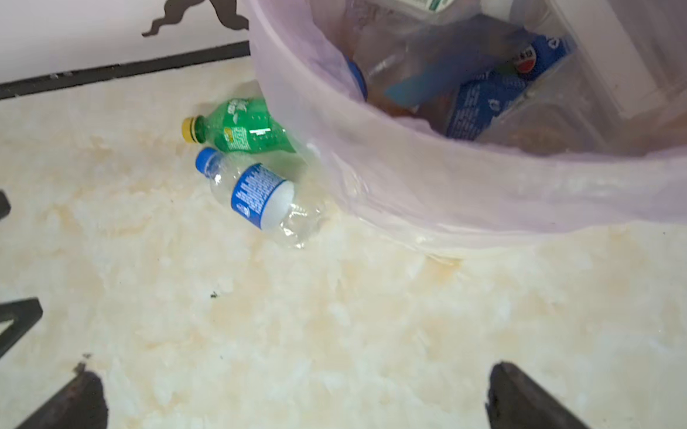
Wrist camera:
(1) Kindly provide the distance between the surface at (404, 37) and the pale pink bag @ (419, 188). Tell me briefly.
Solution: It comes to 14.3 centimeters.
(2) Seen from the camera, which is farther off, the surface at (550, 284) or the surface at (451, 46)? Tell me briefly.
Solution: The surface at (550, 284) is deeper.
(3) Find the distance between the pale pink bag @ (419, 188) and the camera. Tell me briefly.
Solution: Looks like 14.8 centimeters.
(4) Which one is closer to the lens, the surface at (624, 281) or the surface at (372, 114), in this image? Tell me briefly.
Solution: The surface at (372, 114) sits closer.
(5) Nearer to camera: the surface at (310, 105), or the surface at (404, 37)? Tell me briefly.
Solution: It looks like the surface at (310, 105) is nearer.
(6) Give me the depth of the surface at (94, 392). Tell me briefly.
Solution: It's about 9.0 centimeters away.
